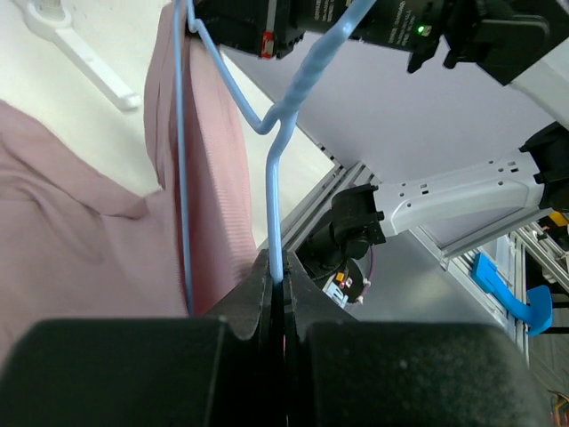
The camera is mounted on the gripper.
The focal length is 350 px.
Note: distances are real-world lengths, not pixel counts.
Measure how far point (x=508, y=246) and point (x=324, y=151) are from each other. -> 637 mm
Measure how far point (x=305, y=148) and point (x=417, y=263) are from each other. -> 342 mm
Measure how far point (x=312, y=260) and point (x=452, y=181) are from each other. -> 233 mm
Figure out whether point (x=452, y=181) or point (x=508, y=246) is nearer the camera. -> point (x=452, y=181)
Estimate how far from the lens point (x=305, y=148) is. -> 729 mm
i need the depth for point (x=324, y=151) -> 796 mm
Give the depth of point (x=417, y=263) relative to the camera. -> 736 mm
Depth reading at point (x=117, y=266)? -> 400 mm
